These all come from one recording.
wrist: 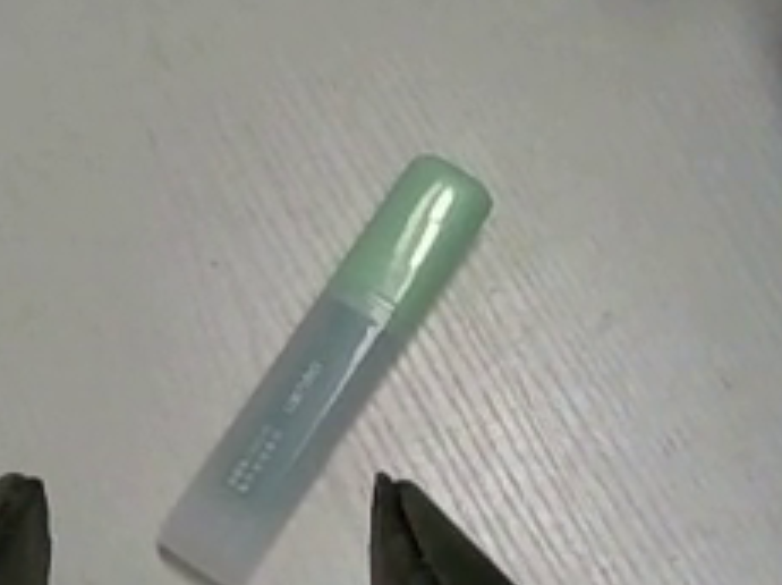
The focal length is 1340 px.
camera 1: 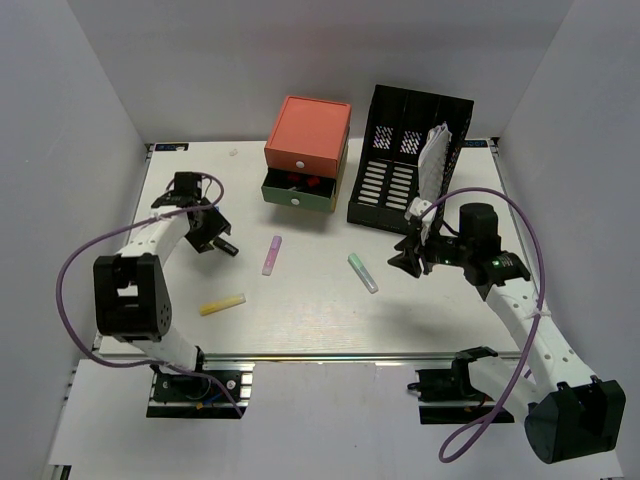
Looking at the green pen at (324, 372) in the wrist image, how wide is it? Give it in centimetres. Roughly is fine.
2 cm
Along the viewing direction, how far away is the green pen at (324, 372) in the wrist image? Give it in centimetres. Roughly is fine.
32 cm
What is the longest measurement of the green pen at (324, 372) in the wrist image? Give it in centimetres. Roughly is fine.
12 cm
